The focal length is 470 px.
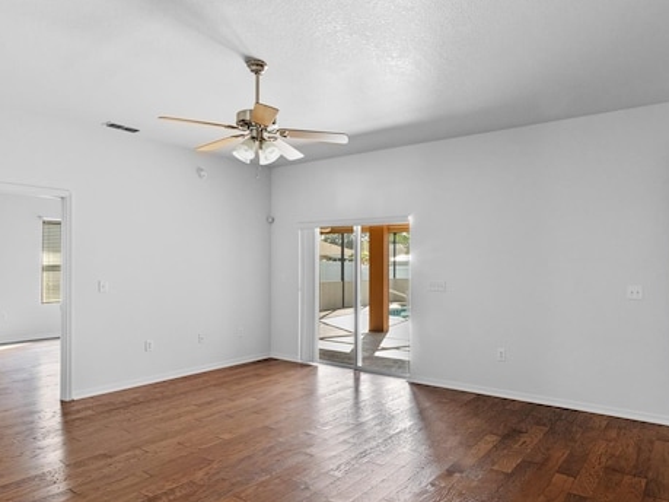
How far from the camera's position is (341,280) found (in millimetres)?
6664

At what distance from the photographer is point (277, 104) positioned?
4.22 meters

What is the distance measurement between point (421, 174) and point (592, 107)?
75.5 inches

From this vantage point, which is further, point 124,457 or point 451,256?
point 451,256

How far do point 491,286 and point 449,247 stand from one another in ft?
2.13

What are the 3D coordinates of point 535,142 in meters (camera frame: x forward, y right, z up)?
(4.59, 2.01, 1.08)

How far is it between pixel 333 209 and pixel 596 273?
330 centimetres

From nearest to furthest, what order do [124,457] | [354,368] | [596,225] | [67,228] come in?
1. [124,457]
2. [596,225]
3. [67,228]
4. [354,368]

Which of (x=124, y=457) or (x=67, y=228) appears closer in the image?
(x=124, y=457)

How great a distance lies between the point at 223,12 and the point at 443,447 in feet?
10.5

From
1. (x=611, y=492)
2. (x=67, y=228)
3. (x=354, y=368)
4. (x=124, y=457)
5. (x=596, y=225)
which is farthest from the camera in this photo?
(x=354, y=368)

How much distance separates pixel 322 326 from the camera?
6.89m

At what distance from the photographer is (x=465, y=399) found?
4656 mm

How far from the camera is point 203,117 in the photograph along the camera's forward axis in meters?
4.60

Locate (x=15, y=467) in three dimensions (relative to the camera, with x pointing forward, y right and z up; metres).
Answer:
(3.28, -2.10, -1.44)

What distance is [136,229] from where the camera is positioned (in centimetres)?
551

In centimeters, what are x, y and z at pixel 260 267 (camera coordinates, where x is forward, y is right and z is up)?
(688, -104, -25)

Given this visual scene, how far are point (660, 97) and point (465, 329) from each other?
110 inches

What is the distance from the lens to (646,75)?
3.32 meters

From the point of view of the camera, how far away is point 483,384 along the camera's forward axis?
4862mm

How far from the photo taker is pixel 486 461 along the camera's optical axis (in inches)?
123

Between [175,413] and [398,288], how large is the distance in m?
3.48

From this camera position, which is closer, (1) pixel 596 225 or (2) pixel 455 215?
(1) pixel 596 225
